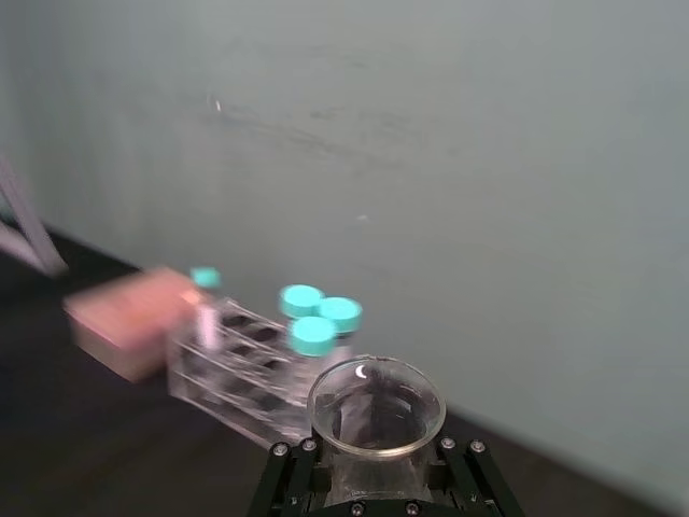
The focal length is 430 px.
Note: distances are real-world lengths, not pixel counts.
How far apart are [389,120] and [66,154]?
91.1 cm

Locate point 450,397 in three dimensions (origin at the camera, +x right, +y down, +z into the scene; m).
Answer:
(0.191, 0.248, 0.758)

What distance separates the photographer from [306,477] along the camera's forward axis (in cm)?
12.0

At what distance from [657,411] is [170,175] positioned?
96.9 cm

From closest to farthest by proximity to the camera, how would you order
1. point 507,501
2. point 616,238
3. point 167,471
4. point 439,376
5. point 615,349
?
1. point 507,501
2. point 167,471
3. point 616,238
4. point 615,349
5. point 439,376

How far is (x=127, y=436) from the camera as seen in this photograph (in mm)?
355

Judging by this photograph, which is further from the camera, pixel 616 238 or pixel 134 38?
pixel 134 38

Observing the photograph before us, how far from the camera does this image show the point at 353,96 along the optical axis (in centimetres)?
65.2

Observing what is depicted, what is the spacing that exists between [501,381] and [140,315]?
55.9cm

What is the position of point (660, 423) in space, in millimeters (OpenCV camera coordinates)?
(451, 235, 599)

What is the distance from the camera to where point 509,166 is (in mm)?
577

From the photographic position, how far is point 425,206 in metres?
0.657

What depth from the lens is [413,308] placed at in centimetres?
73.1

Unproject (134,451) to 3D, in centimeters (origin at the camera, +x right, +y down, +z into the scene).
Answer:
(-17.1, 15.7, 34.3)

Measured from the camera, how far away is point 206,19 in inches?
28.91

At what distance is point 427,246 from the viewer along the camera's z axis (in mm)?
678

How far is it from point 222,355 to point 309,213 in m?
0.432

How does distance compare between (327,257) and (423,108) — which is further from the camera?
(327,257)

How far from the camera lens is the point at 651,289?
546 mm

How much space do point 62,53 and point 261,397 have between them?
3.305 feet

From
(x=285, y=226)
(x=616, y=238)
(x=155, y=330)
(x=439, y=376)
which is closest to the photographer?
(x=155, y=330)

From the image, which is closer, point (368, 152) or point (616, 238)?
point (616, 238)

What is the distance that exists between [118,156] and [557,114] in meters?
0.918
